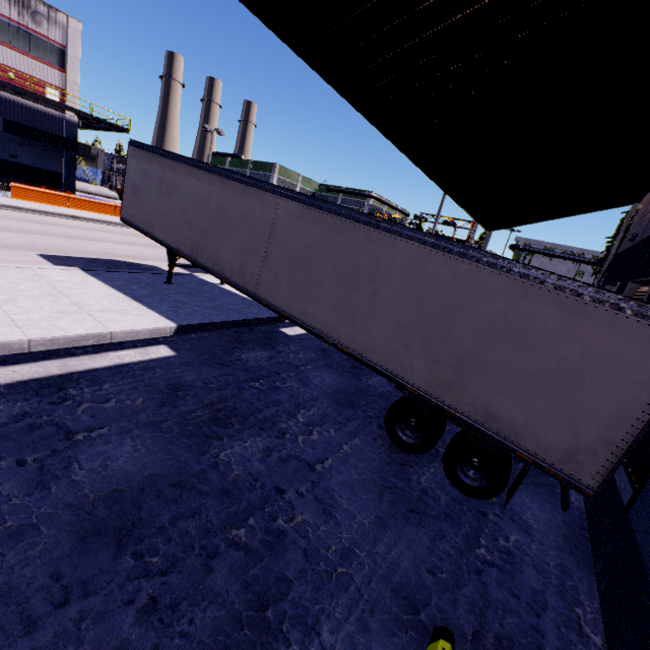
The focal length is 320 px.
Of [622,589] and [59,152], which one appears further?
[59,152]

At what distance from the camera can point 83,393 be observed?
5387mm

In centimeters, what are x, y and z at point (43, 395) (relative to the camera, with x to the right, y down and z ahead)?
(-441, 110, 509)

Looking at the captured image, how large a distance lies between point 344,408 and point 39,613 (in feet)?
17.9

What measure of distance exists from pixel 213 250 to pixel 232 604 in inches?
317

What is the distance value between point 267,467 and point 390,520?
6.56 feet

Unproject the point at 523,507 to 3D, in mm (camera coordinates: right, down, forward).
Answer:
(3673, 3372, 6012)

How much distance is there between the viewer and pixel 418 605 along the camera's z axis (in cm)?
379

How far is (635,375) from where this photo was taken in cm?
441

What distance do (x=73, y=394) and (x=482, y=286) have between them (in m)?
6.94

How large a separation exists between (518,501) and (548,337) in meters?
3.37

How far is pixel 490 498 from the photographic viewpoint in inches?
221

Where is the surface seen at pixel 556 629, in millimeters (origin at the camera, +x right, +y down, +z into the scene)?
(2855, 3758, 4016)

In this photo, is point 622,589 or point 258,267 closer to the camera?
point 622,589

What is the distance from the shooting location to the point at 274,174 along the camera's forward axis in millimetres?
71688

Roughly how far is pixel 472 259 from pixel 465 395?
2.34 m

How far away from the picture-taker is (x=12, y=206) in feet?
64.4

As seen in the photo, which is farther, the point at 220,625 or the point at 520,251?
the point at 520,251

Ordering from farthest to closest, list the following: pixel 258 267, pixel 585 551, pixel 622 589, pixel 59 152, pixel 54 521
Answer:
pixel 59 152 → pixel 258 267 → pixel 585 551 → pixel 622 589 → pixel 54 521

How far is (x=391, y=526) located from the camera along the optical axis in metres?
4.72

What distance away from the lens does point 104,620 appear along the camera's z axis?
9.41 feet

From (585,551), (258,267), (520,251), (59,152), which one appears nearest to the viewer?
(585,551)

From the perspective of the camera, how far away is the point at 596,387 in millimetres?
4656
